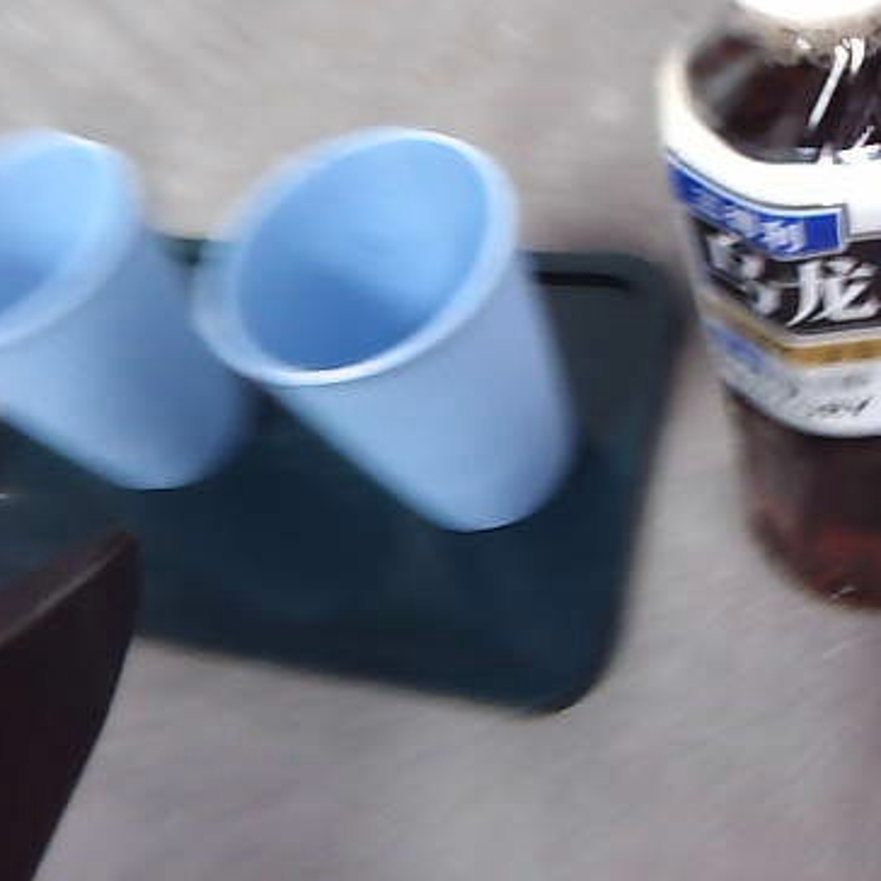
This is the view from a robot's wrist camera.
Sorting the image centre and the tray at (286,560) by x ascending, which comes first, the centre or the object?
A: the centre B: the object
B
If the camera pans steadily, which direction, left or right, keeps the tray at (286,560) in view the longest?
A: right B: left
B
